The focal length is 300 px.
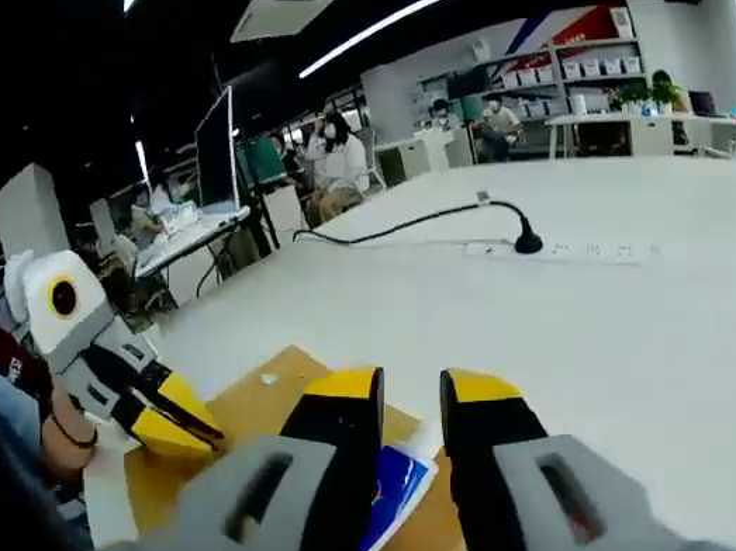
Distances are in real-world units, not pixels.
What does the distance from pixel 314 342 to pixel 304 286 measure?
0.530 ft

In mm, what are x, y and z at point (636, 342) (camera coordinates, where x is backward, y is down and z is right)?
(-158, 61, 205)

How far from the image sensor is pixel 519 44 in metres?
3.357

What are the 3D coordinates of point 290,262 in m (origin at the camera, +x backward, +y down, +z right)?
(-0.592, -0.025, -0.157)

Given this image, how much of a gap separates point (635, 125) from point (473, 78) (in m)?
2.188

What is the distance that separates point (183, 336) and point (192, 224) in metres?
0.369

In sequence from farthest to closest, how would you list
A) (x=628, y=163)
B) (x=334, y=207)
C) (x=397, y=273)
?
1. (x=334, y=207)
2. (x=628, y=163)
3. (x=397, y=273)

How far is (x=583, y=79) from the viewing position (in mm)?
2867

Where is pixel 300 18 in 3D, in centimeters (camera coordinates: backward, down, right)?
(-246.4, -293.0, -92.8)

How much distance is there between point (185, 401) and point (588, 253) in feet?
1.340

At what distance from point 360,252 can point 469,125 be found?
3.562 meters

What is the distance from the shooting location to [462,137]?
3.474 metres

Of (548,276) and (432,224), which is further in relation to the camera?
(432,224)

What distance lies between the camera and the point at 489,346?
0.232m

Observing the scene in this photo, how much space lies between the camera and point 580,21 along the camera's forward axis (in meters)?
2.408

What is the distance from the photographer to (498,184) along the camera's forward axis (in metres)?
0.656

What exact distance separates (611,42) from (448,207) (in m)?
4.899

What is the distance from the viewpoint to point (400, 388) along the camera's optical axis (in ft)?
0.740

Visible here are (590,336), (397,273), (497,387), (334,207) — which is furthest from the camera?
(334,207)

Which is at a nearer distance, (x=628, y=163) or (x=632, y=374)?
(x=632, y=374)

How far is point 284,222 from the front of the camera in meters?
2.117

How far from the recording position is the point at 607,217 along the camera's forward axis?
0.337m

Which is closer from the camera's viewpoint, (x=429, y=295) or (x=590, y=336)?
(x=590, y=336)
